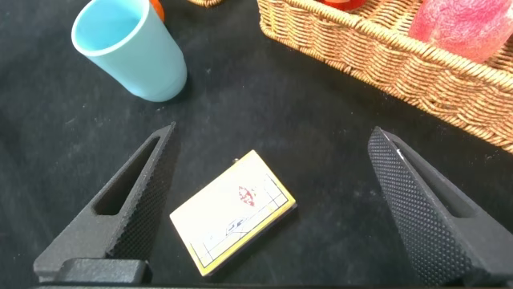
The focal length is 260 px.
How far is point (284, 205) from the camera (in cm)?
21.5
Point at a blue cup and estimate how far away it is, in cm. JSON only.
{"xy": [125, 45], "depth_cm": 22.0}
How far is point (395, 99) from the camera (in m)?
0.244
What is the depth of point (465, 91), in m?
0.190
